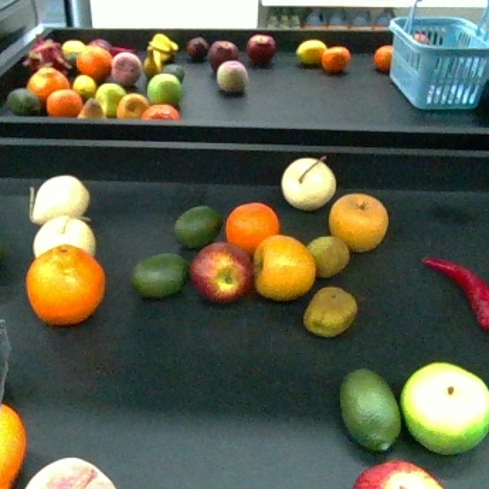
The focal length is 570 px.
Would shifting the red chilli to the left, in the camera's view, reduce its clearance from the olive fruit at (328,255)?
yes
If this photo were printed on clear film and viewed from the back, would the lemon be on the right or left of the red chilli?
right
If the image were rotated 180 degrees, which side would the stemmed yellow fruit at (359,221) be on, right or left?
left
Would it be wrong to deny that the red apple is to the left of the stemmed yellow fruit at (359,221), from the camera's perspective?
yes
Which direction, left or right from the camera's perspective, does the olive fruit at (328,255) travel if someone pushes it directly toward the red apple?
left
